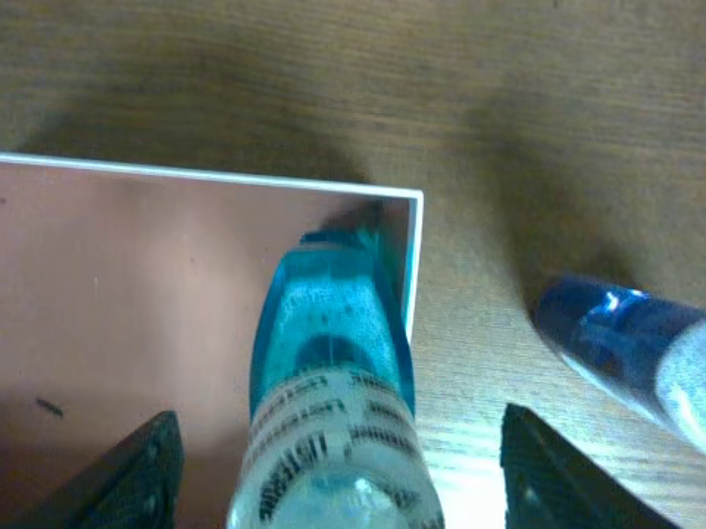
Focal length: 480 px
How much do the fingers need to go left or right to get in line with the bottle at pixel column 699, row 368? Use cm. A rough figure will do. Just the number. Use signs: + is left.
-11

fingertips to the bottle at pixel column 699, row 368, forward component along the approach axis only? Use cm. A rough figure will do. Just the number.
5

